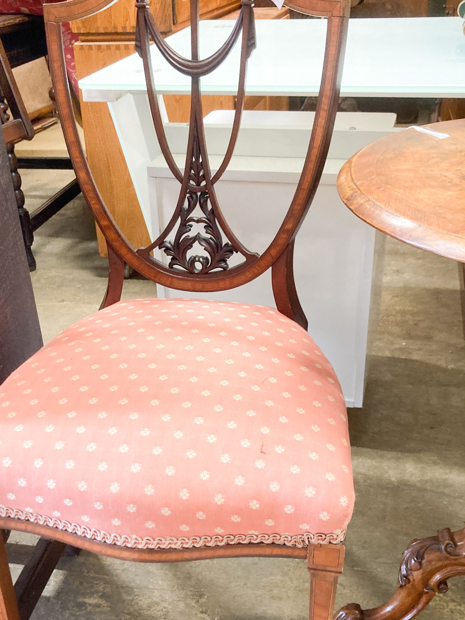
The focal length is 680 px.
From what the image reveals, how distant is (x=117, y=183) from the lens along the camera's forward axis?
243 centimetres

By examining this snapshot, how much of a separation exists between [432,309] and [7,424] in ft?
5.60

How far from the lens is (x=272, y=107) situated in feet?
12.2

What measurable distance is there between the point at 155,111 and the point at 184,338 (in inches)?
15.3

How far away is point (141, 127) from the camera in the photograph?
158cm

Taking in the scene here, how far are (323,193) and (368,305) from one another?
0.28m

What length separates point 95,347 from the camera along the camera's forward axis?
1.00 meters

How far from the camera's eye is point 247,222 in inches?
61.9

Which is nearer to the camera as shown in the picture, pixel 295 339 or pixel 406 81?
pixel 295 339

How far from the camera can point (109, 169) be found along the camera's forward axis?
7.91ft

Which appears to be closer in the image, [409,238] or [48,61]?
[409,238]

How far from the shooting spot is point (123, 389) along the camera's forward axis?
2.90ft

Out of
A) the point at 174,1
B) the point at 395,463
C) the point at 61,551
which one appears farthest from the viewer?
the point at 174,1

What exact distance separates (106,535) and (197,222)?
0.57 m

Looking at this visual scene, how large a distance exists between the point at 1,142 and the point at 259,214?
63 centimetres

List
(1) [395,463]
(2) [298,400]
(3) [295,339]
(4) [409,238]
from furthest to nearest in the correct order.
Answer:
(1) [395,463]
(3) [295,339]
(2) [298,400]
(4) [409,238]

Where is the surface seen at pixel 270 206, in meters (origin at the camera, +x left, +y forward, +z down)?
(-0.09, 1.54, -0.23)

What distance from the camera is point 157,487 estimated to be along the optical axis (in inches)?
30.8

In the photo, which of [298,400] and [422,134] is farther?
[422,134]

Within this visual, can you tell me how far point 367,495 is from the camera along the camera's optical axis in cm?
149

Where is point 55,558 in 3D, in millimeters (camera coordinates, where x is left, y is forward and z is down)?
(339, 1260, 475)

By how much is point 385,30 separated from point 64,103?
3.76ft

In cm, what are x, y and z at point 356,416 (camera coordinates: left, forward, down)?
(-32, 175, 28)
